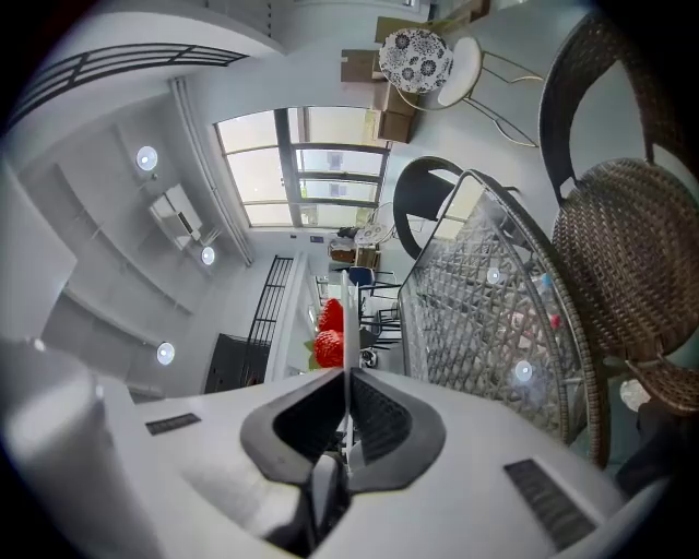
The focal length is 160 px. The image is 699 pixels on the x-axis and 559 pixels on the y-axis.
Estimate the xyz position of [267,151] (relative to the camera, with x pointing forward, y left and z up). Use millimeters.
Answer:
(3050, 1962, 3177)

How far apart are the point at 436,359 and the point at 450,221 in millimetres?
378

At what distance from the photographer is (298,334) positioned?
15.275 feet

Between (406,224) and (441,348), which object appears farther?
(406,224)

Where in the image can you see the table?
(481, 284)

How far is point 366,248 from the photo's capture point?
3793mm

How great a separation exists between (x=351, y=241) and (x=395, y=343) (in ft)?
10.263

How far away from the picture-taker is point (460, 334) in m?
0.330

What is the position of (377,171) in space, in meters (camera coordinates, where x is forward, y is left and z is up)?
(3.580, -0.675, 2.784)

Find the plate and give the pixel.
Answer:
[346, 311]

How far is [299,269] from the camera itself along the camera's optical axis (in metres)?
5.093

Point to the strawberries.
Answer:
(328, 333)

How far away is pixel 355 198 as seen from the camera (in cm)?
416.8

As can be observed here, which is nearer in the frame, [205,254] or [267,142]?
[267,142]

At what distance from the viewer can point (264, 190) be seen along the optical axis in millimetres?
3902

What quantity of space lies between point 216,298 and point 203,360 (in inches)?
73.47

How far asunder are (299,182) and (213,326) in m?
4.596

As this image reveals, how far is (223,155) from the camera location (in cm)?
290.4

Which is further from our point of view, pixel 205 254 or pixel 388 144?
pixel 205 254

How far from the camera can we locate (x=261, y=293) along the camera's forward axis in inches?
183.34
